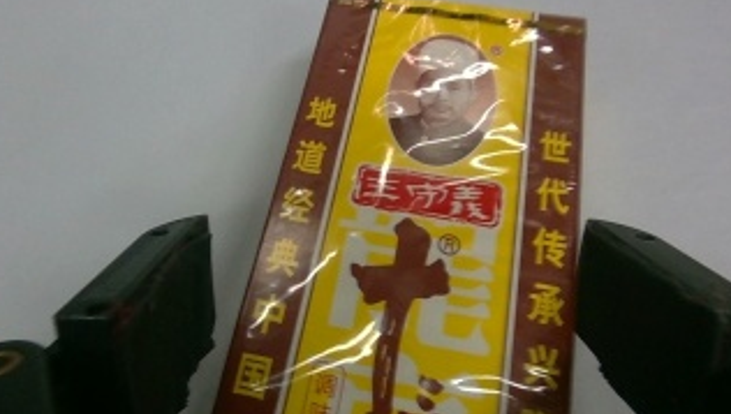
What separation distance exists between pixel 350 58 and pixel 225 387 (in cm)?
7.1

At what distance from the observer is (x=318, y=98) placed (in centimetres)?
10.6

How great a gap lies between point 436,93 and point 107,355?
78 millimetres

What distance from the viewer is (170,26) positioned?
0.147 meters

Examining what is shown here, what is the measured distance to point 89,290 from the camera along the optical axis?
66 millimetres

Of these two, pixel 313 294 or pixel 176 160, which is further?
pixel 176 160

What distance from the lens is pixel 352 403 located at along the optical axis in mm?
81

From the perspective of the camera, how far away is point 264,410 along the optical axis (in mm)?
80

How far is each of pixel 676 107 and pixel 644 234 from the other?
0.214 ft

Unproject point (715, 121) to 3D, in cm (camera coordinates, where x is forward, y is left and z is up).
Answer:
(13.0, -8.8, 2.1)

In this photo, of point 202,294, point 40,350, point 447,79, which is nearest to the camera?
point 40,350

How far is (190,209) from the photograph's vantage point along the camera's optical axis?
0.399 feet

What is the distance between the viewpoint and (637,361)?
0.075 meters

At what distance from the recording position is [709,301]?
0.063 metres

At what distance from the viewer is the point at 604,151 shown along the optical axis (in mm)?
127

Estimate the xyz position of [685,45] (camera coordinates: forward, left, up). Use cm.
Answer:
(14.1, -8.7, 4.4)

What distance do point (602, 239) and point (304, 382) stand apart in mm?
57

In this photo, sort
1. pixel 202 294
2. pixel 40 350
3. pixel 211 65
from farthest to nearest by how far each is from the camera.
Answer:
pixel 211 65
pixel 202 294
pixel 40 350

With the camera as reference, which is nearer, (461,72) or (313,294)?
(313,294)

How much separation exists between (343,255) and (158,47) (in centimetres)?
9.3

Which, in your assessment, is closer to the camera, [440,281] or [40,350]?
[40,350]

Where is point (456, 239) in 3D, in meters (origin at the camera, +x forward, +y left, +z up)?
(0.093, -0.017, -0.006)

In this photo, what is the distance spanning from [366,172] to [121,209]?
6.5cm
